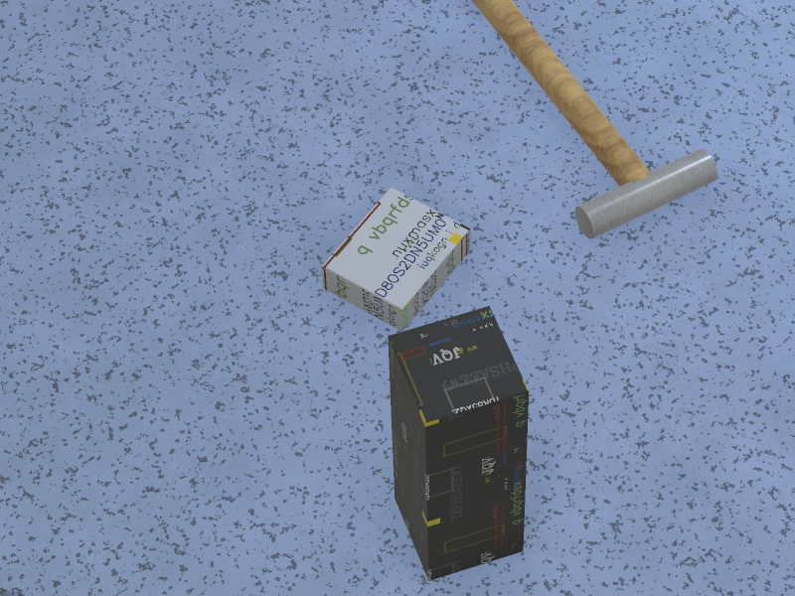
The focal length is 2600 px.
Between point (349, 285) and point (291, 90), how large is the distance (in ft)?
0.703

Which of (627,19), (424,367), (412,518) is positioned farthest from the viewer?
(627,19)

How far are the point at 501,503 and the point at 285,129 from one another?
42.4 centimetres

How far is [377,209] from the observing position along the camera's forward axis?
1931 millimetres

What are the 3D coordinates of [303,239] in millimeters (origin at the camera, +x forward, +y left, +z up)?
(1951, 71, 44)

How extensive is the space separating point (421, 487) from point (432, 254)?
262 mm

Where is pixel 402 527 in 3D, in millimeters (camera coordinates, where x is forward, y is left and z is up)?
(1801, -4, -160)

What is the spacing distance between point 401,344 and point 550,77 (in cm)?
42.7

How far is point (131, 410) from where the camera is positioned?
186.4 cm

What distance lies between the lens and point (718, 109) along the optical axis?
201.8 cm

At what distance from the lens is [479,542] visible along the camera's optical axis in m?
1.757

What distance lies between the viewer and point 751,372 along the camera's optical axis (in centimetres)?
187.2

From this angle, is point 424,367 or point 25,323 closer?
point 424,367

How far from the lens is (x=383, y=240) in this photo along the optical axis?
191.3 centimetres

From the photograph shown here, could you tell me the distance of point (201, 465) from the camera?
1.835m

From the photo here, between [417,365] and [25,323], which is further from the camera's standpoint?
[25,323]

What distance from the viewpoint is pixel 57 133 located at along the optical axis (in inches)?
79.44
